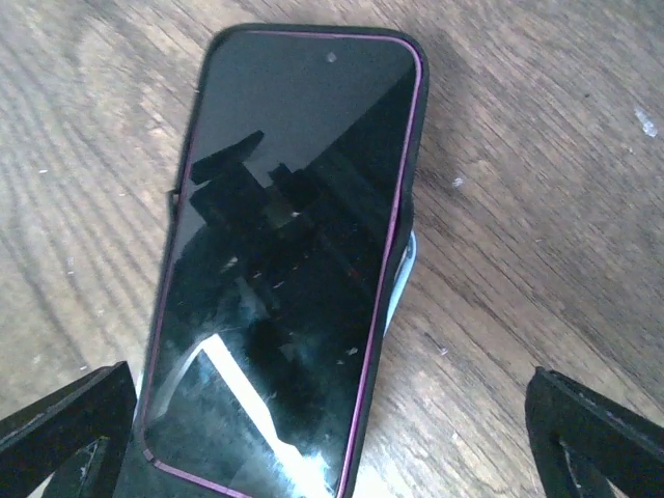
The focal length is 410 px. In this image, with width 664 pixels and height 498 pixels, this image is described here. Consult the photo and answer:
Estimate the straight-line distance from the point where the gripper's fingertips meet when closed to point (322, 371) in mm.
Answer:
26

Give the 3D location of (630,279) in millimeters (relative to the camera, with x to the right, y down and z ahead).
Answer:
(94, 10, 126)

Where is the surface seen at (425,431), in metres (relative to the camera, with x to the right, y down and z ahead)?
(0.033, 0.062, 0.138)

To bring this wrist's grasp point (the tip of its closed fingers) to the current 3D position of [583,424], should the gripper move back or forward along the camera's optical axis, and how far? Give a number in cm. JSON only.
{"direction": "back", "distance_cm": 2.2}

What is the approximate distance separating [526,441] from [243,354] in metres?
0.096

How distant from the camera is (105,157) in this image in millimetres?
169

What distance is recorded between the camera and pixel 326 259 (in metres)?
0.122

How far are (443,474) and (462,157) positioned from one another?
10.8 cm

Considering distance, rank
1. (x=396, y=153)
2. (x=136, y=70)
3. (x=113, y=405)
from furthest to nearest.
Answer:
(x=136, y=70) → (x=396, y=153) → (x=113, y=405)

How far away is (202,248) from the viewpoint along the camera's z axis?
0.430 ft

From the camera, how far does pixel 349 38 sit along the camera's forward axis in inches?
4.83

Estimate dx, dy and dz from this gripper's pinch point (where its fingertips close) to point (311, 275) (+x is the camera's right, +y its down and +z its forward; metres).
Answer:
(-0.007, -0.026, 0.027)

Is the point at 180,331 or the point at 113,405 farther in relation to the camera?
the point at 180,331

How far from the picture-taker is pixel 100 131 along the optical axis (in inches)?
6.70

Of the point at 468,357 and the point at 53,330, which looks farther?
the point at 53,330

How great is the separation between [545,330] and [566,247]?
28mm

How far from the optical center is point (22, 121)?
0.180 meters

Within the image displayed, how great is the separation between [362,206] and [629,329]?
92mm

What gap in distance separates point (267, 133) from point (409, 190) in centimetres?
4.8

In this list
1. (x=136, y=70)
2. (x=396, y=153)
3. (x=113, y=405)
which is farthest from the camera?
(x=136, y=70)

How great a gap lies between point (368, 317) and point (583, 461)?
59mm

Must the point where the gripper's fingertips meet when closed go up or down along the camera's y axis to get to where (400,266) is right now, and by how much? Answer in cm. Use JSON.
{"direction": "up", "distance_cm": 2.9}

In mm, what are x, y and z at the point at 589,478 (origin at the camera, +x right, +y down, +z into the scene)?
(51, 45, 78)

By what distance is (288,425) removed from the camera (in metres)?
0.122

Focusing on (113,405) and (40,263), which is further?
(40,263)

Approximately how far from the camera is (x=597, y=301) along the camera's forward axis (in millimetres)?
128

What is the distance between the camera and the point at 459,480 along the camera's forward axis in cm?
13.5
